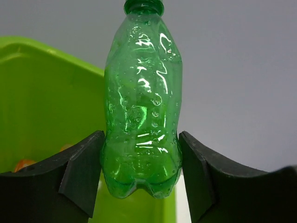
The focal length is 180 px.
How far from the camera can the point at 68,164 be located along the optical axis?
84 millimetres

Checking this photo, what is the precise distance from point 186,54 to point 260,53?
171 mm

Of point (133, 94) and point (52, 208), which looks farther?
point (133, 94)

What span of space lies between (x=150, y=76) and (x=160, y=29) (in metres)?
0.040

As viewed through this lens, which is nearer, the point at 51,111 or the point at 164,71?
the point at 164,71

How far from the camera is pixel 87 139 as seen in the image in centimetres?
12.3

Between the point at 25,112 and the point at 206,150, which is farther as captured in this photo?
the point at 25,112

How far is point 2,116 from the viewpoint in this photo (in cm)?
31.3

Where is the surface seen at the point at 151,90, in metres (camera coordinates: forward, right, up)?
(0.115, 0.001, 0.015)

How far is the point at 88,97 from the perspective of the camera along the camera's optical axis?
336mm

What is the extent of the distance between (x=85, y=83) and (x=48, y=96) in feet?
0.263

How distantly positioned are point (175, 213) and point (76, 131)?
0.273 meters

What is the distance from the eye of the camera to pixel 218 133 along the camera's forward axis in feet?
2.071

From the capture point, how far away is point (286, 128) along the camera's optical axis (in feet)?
1.959

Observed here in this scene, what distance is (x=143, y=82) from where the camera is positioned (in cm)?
11.5

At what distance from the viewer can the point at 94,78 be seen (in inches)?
12.27

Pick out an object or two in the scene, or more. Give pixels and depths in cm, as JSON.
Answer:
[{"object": "green bottle", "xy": [141, 83], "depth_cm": 11.5}]

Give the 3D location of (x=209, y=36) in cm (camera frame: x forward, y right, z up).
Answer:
(40.5, 13.5, 17.4)
